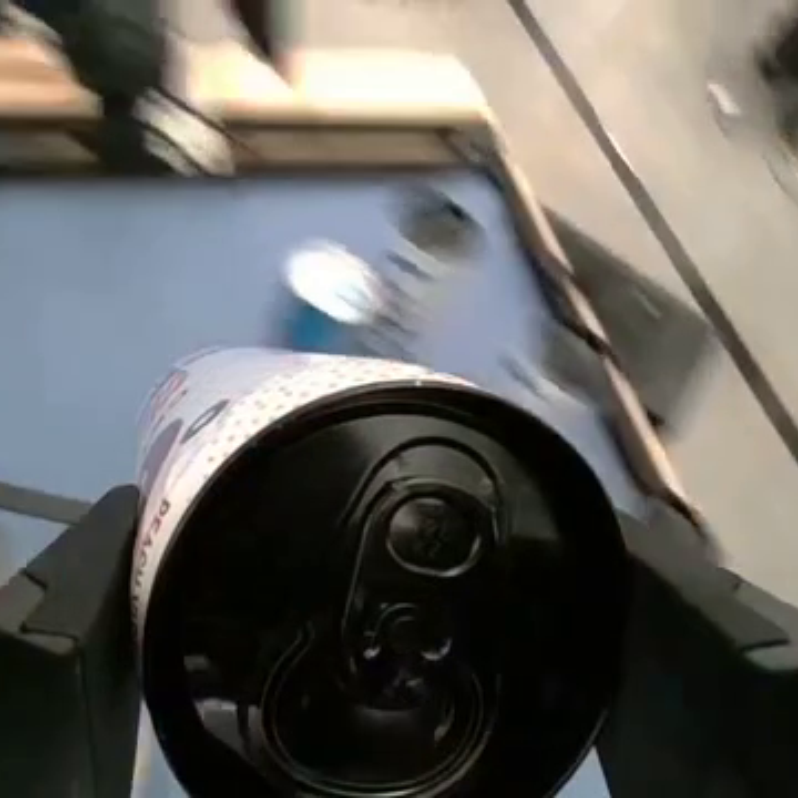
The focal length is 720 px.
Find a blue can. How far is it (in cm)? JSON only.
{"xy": [329, 278], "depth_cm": 45.8}
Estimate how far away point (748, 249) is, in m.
2.211
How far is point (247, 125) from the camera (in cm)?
69.9
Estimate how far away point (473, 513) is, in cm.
8.2
